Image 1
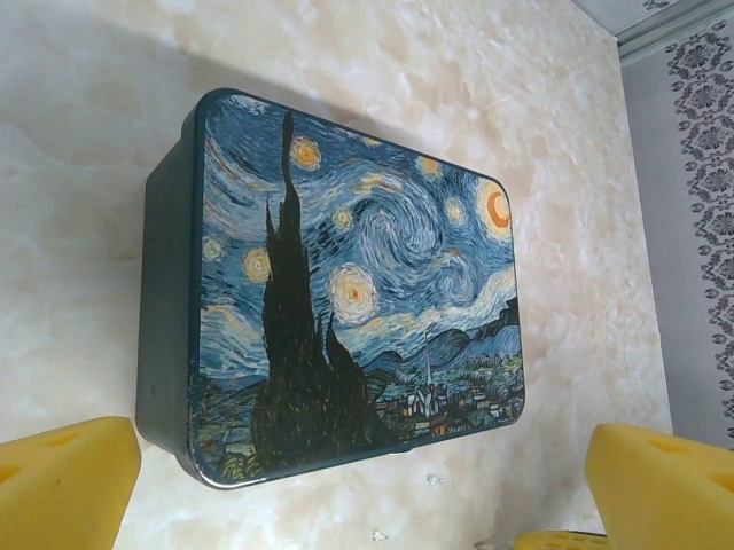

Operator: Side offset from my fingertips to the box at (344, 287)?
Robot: 0.7 cm left
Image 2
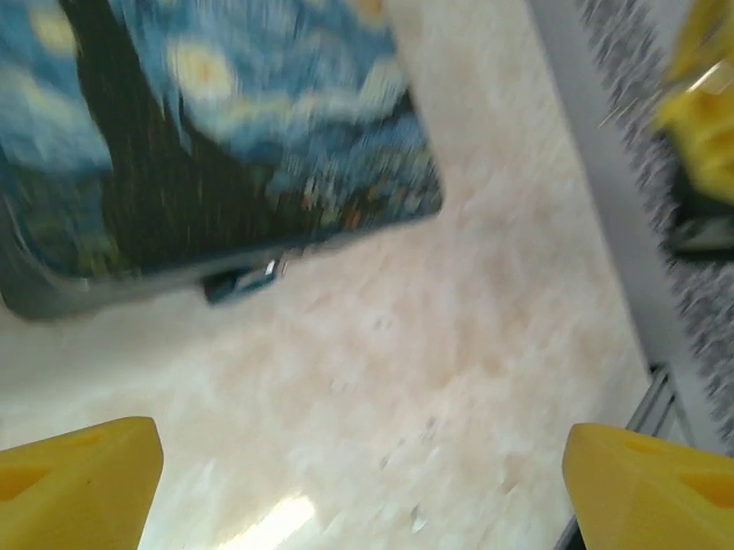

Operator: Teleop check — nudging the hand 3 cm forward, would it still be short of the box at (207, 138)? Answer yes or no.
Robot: Yes
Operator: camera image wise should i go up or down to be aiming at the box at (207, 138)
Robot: Up
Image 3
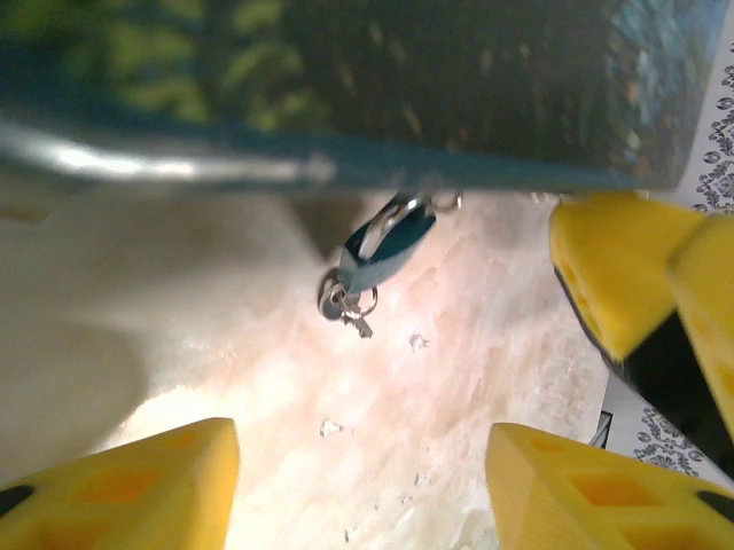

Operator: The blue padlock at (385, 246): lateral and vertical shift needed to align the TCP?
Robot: 0.5 cm right and 3.1 cm up
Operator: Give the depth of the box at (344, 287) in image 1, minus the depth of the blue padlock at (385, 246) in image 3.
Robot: 6.1 cm
